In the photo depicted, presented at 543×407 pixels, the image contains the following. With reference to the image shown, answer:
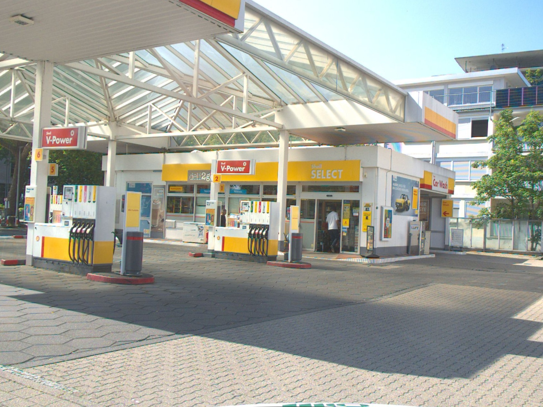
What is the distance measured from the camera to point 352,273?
1593 centimetres

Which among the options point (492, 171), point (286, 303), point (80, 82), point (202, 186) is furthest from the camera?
point (492, 171)

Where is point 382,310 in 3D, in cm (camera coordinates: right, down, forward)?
(192, 176, 942)

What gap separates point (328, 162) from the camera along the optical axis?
888 inches

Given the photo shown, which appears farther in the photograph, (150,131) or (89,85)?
(150,131)

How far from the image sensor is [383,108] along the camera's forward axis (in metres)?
20.3

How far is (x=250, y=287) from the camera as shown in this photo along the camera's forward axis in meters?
11.9

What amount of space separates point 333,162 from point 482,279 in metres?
8.73

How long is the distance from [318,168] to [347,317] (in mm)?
14777

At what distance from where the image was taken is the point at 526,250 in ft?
106

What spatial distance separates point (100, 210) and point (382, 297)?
6495mm

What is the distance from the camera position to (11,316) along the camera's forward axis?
743 centimetres

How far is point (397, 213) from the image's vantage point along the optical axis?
23.6 meters

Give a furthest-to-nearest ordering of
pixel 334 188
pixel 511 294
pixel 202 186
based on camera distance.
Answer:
pixel 202 186 → pixel 334 188 → pixel 511 294

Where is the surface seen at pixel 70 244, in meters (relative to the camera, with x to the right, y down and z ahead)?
(-4.62, 0.89, 12.85)

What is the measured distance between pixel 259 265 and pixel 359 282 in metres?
4.01

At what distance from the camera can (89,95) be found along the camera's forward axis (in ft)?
88.7

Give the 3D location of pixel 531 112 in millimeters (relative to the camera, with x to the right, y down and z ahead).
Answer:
(15692, -5271, 32427)

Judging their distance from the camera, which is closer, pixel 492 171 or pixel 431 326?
pixel 431 326

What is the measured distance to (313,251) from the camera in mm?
22939

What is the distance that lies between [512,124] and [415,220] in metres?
16.2

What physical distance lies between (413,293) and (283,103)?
12.6m

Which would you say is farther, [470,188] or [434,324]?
[470,188]
